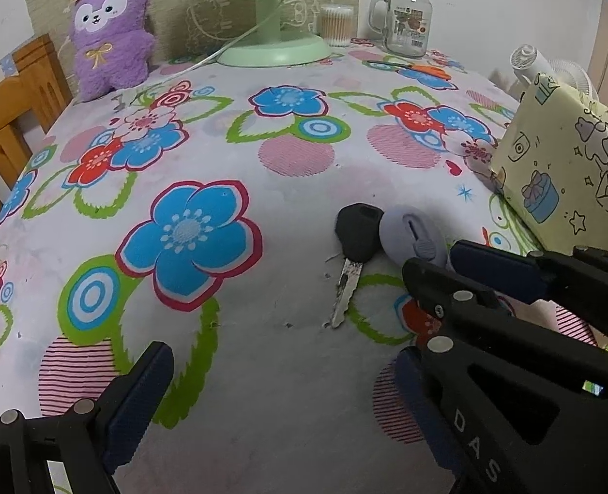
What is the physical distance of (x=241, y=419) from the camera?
0.331ft

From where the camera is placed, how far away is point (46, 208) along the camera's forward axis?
6.93 inches

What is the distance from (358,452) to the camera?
9.3 centimetres

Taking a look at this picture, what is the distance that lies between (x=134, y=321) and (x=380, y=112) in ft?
0.848

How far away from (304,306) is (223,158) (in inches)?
5.01

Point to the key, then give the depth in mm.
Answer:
(355,254), 146 mm

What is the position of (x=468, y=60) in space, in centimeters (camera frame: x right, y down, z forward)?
(43.5, -48.7, 57.5)

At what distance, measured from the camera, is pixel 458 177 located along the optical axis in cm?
19.7

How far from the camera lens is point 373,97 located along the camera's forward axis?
27.6cm

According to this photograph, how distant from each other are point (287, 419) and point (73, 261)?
6.12 inches

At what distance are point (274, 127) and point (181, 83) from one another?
0.191 m

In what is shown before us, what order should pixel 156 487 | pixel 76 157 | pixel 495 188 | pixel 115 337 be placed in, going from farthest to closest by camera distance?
pixel 76 157 > pixel 495 188 > pixel 115 337 > pixel 156 487

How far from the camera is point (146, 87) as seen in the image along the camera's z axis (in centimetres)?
32.1

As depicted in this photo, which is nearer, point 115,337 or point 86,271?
point 115,337

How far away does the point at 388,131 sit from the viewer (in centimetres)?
23.1

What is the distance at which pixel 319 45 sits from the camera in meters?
0.365

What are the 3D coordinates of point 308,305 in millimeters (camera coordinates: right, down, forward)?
(2, 26, 133)

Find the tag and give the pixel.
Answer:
(412,239)

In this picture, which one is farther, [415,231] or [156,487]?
[415,231]
